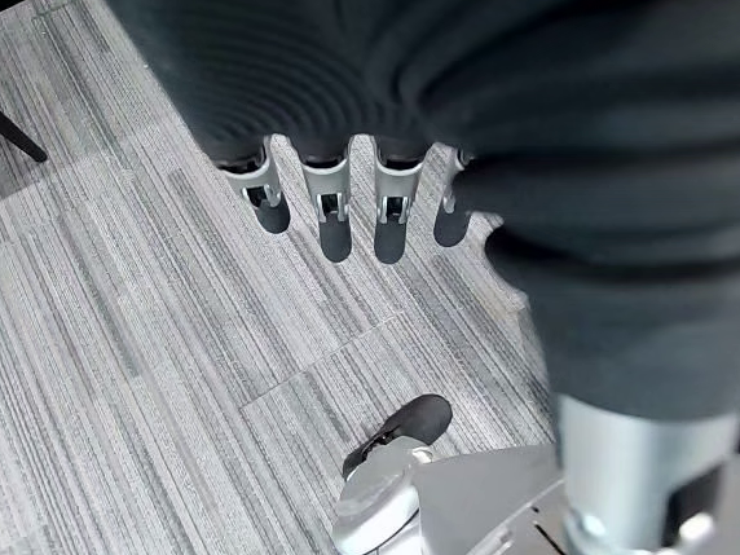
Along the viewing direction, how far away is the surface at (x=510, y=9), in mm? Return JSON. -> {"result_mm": 46}
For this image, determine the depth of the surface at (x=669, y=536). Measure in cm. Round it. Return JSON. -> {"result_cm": 8}
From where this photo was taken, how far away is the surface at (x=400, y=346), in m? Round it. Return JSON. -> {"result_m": 0.63}
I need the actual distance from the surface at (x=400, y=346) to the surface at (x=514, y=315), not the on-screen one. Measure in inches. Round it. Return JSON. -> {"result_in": 8}
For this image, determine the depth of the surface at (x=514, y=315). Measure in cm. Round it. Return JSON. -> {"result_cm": 66}
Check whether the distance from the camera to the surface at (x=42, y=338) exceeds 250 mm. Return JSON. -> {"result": true}
